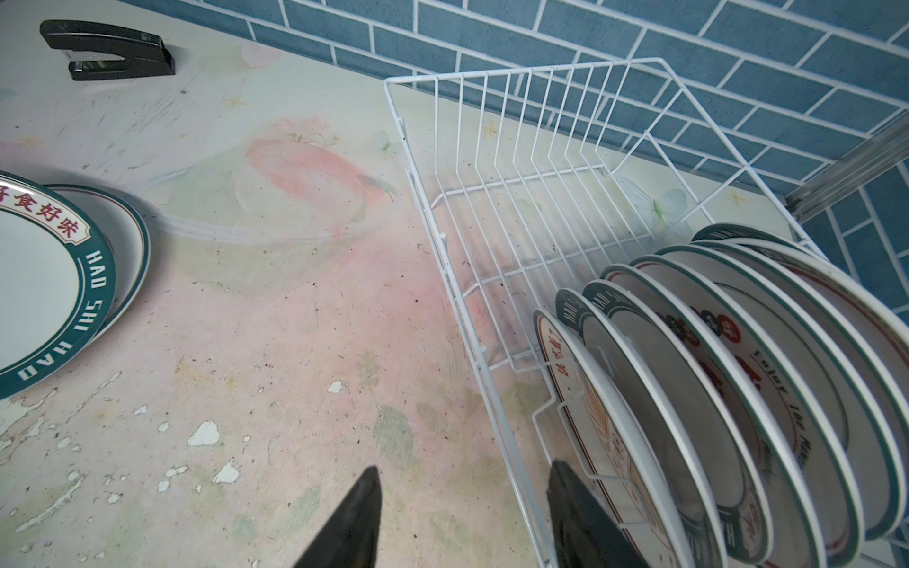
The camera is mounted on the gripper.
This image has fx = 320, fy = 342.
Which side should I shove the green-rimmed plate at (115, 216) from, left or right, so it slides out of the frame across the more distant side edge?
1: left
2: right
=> 1
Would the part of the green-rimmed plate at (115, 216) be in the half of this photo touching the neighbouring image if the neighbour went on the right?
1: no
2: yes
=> 1
